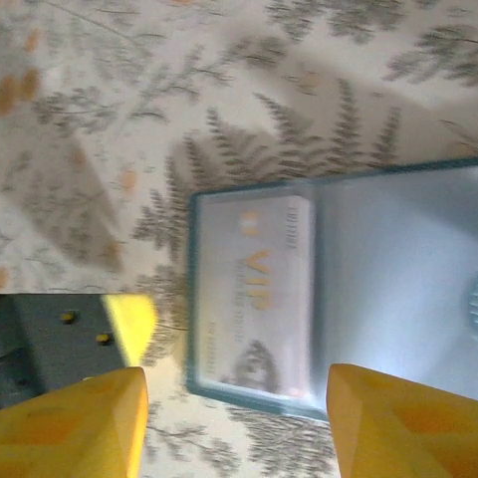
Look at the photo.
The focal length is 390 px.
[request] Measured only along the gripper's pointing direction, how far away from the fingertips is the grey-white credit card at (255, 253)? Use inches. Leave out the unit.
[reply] 3.6
